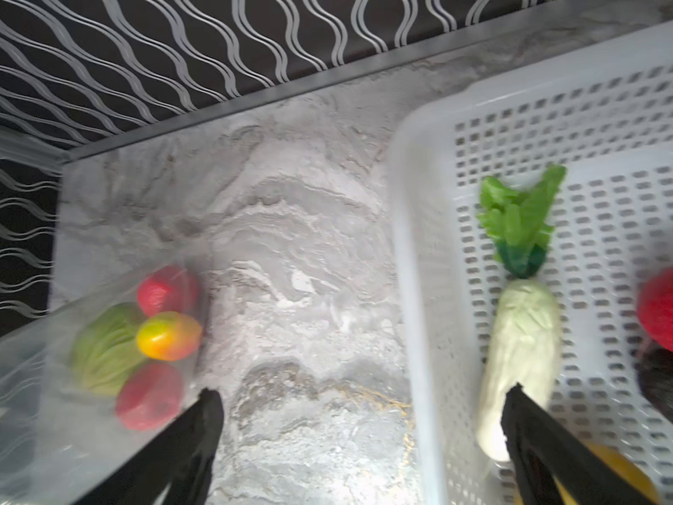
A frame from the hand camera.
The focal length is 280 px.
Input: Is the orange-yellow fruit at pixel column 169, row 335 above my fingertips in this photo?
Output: Yes.
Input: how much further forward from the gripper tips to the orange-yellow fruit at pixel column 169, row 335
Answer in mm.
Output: Looks like 169 mm.
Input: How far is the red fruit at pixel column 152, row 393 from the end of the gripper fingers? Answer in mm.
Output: Approximately 307 mm.
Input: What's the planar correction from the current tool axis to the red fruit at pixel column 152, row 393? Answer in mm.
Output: It's 215 mm left and 172 mm down.
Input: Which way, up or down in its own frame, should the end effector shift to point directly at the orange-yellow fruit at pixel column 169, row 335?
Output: Move down.
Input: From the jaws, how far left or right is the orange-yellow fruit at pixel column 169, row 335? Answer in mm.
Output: Probably 204 mm left.
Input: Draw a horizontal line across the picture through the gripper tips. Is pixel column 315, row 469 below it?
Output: Yes.
